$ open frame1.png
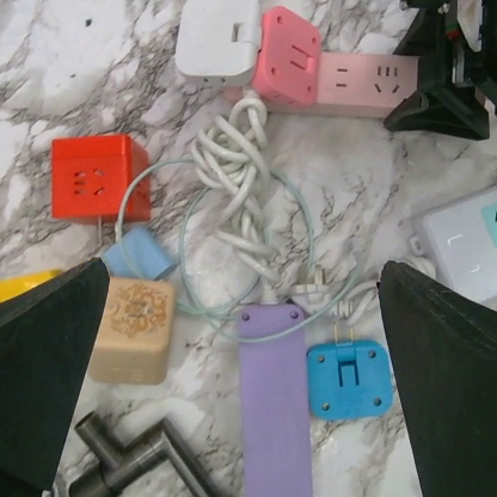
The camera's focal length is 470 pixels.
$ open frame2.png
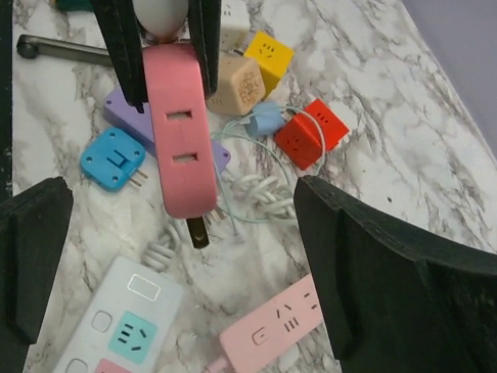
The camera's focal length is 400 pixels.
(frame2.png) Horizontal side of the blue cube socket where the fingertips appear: right
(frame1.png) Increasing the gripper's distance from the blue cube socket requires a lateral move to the left.
